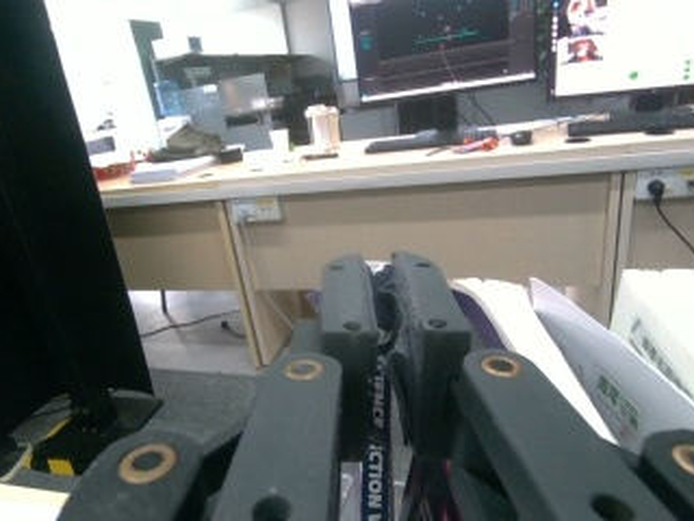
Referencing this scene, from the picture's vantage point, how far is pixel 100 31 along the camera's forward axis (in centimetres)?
352.0

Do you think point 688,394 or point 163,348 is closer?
point 688,394

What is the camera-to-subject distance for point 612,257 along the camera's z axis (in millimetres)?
1329

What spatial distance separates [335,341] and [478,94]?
1.88 metres

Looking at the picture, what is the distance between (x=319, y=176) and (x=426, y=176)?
31.6cm

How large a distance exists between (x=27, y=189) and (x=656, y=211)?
66.11 inches

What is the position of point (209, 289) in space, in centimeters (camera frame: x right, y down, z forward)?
(-50.0, 10.7, 169.6)

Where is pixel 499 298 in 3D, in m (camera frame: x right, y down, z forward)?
(0.058, 0.014, 0.181)

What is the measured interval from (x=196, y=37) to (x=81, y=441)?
3.41m

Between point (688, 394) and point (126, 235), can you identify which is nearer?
point (688, 394)

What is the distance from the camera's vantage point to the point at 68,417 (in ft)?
5.01

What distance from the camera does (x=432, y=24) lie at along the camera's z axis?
1.55 metres

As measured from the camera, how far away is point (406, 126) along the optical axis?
1.81 metres

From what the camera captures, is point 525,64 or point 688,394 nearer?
point 688,394

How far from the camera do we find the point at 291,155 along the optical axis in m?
1.72

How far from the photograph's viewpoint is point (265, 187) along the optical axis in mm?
1467

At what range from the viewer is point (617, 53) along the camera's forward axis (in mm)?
1428

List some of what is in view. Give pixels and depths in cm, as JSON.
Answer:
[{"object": "wooden desk", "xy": [480, 229], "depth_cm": 137.8}]
